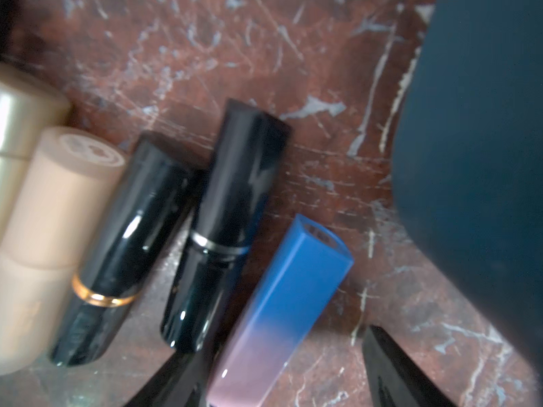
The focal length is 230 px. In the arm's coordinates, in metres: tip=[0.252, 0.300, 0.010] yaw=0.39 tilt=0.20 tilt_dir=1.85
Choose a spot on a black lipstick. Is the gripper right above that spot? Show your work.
Black lipstick: pixel (223, 226)
Going straight down, the gripper lands at: (289, 334)
Gap right in the picture ≈ -0.020 m
Gap up in the picture ≈ 0.051 m
Picture right, in the arm's axes = (cos(yaw), sin(yaw)) = (cos(0.39), sin(0.39)) = (0.925, 0.380)
Picture up, in the arm's axes = (-sin(yaw), cos(yaw)) = (-0.380, 0.925)
Move = gap right · picture right + gap up · picture up = -0.020 · (0.925, 0.380) + 0.051 · (-0.380, 0.925) = (-0.038, 0.040) m
Goal = tip + move = (0.252, 0.300) + (-0.038, 0.040) = (0.214, 0.340) m
Length of the move = √((-0.038)² + 0.040²) = 0.055 m
Lined up (within 0.02 m)? 0.055 ≥ 0.02, so no
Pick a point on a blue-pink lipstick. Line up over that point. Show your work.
Blue-pink lipstick: pixel (286, 289)
Going straight down, the gripper lands at: (289, 334)
Gap right in the picture ≈ -0.002 m
Gap up in the picture ≈ 0.030 m
Picture right, in the arm's axes = (cos(yaw), sin(yaw)) = (cos(0.39), sin(0.39)) = (0.925, 0.380)
Picture up, in the arm's axes = (-sin(yaw), cos(yaw)) = (-0.380, 0.925)
Move = gap right · picture right + gap up · picture up = -0.002 · (0.925, 0.380) + 0.030 · (-0.380, 0.925) = (-0.013, 0.027) m
Goal = tip + move = (0.252, 0.300) + (-0.013, 0.027) = (0.239, 0.327) m
Length of the move = √((-0.013)² + 0.027²) = 0.030 m
Lined up already (within 0.02 m)? 0.030 ≥ 0.02, so no
